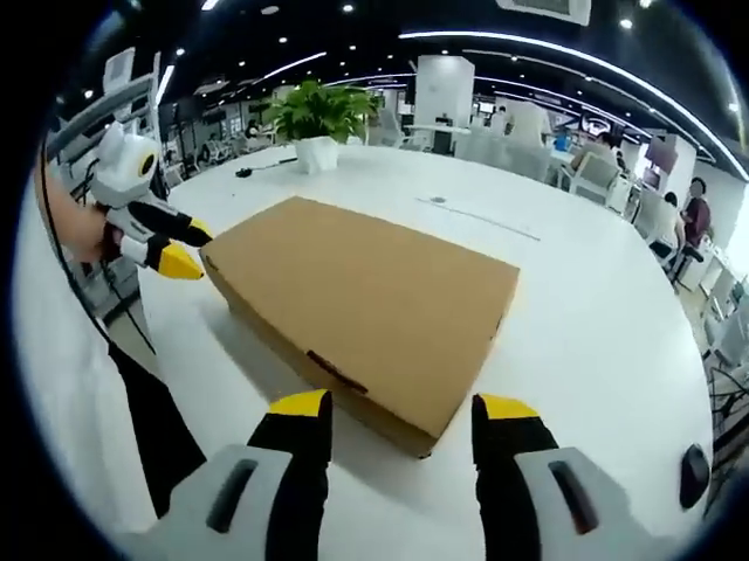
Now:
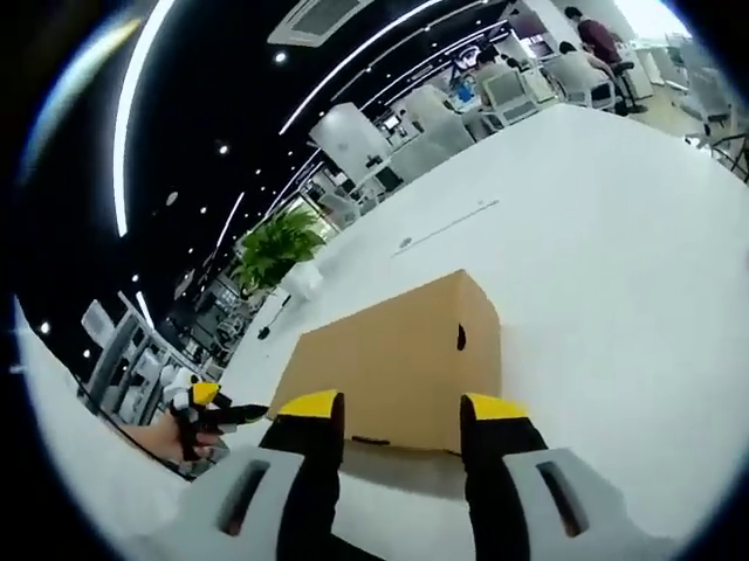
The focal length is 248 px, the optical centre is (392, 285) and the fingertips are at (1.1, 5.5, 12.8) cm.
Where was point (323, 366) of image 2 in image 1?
[306, 241]
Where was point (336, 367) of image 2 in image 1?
[323, 252]
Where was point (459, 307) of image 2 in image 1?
[507, 301]
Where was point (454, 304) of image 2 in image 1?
[506, 295]
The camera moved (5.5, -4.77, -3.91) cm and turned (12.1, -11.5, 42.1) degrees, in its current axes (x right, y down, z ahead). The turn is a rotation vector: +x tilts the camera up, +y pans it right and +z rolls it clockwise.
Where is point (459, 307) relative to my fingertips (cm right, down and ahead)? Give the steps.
Same point in image 1: (507, 301)
Lens distortion: small
With the camera's turn undone = (507, 301) rotated by (-12.1, 11.5, -42.1) degrees = (567, 244)
Shift in x = 567 − 459 = 108 px
Pixels from centre = 567 − 392 = 175 px
Depth = (focal length × move right − pixels from centre × move ahead) / shift = (248 × 5.5 − 175 × (-3.91)) / 108 = (1364 − (-684.25)) / 108 = 2048.25 / 108 = 19.0 cm
Right of the camera ≈ 5.3 cm
Down from the camera ≈ 1.8 cm
Offset = (right, down, depth) − fingertips = (5.3, 1.8, 19.0) − (1.1, 5.5, 12.8) = (4.2, -3.7, 6.2) cm
Between the fingers? no
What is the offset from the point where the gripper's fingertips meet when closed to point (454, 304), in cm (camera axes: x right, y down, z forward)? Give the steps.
Same point in image 1: (506, 295)
Lens distortion: small
With the camera's turn undone = (506, 295) rotated by (-12.1, 11.5, -42.1) degrees = (561, 240)
Shift in x = 561 − 454 = 107 px
Pixels from centre = 561 − 392 = 169 px
Depth = (focal length × move right − pixels from centre × move ahead) / shift = (248 × 5.5 − 169 × (-3.91)) / 107 = (1364 − (-660.79)) / 107 = 2024.79 / 107 = 18.9 cm
Right of the camera ≈ 4.9 cm
Down from the camera ≈ 1.5 cm
Offset = (right, down, depth) − fingertips = (4.9, 1.5, 18.9) − (1.1, 5.5, 12.8) = (3.8, -4.0, 6.1) cm
Between the fingers? no
